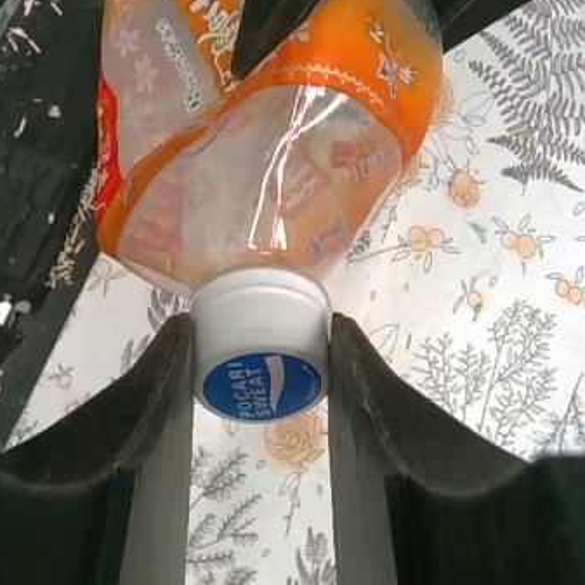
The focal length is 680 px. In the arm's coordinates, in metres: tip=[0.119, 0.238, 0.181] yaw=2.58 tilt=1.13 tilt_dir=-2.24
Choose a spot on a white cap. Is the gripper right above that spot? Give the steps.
White cap: pixel (262, 316)
Where the gripper would land: (266, 333)
Offset right in the image ≈ -0.004 m
Offset up in the image ≈ 0.001 m
Image right, in the arm's axes = (cos(yaw), sin(yaw)) = (cos(2.58), sin(2.58)) = (-0.846, 0.533)
Image up, in the arm's axes = (-sin(yaw), cos(yaw)) = (-0.533, -0.846)
Move = offset right × image right + offset up × image up = -0.004 × (-0.846, 0.533) + 0.001 × (-0.533, -0.846) = (0.003, -0.003) m
Goal = tip + move = (0.119, 0.238) + (0.003, -0.003) = (0.122, 0.235) m
Length of the move = √(0.003² + (-0.003)²) = 0.004 m
Lined up (within 0.02 m)? 0.004 < 0.02, so yes
